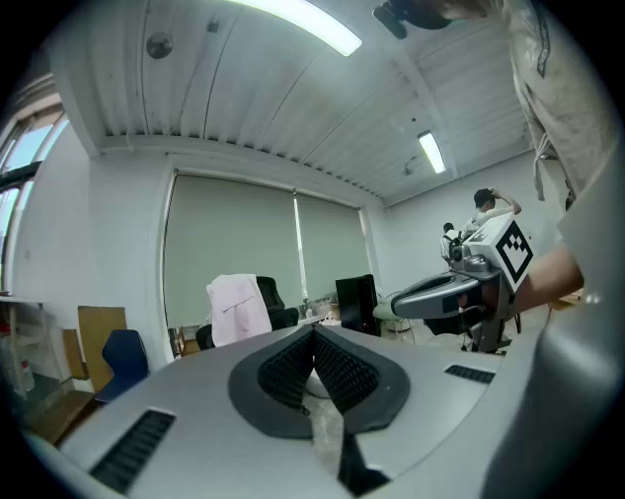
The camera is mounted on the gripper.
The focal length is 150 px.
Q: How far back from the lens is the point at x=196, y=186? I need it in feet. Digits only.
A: 5.1
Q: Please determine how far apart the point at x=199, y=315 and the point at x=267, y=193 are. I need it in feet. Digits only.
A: 6.0
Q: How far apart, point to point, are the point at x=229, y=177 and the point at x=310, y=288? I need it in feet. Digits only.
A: 6.5
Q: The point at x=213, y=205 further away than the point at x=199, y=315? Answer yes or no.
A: yes
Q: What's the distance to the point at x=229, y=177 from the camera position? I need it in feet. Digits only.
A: 5.8
